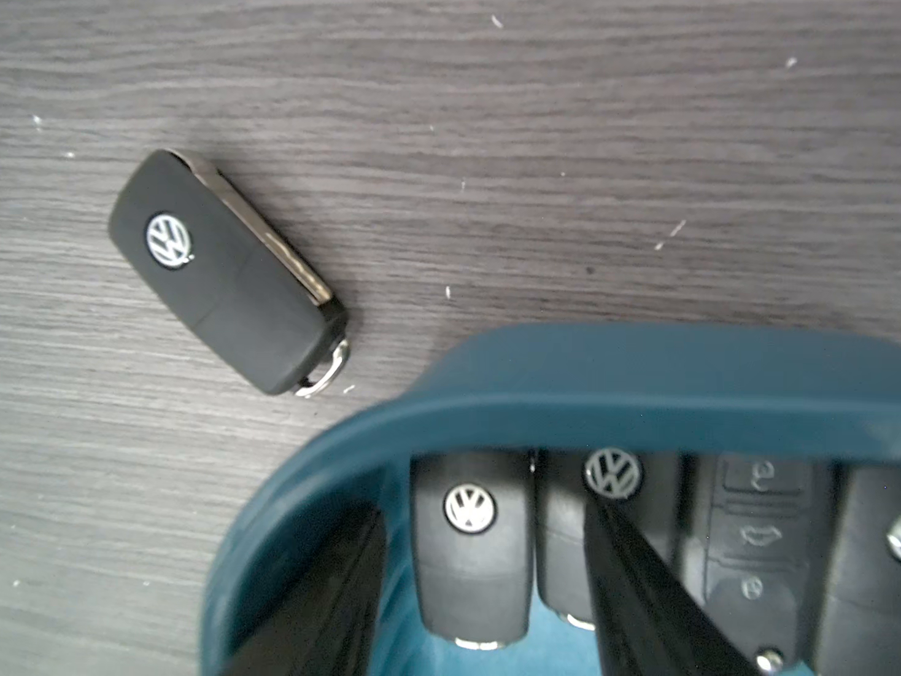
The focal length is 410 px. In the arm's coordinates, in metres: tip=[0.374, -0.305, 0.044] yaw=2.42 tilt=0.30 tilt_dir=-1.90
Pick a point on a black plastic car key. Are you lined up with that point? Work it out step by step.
Black plastic car key: pixel (753, 551)
Where the gripper would land: (477, 527)
Error right in the picture ≈ 0.057 m
Error up in the picture ≈ 0.001 m
Picture right, in the arm's axes = (cos(yaw), sin(yaw)) = (cos(2.42), sin(2.42)) = (-0.751, 0.661)
Picture up, in the arm's axes = (-sin(yaw), cos(yaw)) = (-0.661, -0.751)
Move = error right · picture right + error up · picture up = 0.057 · (-0.751, 0.661) + 0.001 · (-0.661, -0.751) = (-0.043, 0.037) m
Target = tip + move = (0.374, -0.305) + (-0.043, 0.037) = (0.331, -0.268) m
Length of the move = √((-0.043)² + 0.037²) = 0.057 m
Lined up (within 0.02 m)? 0.057 ≥ 0.02, so no
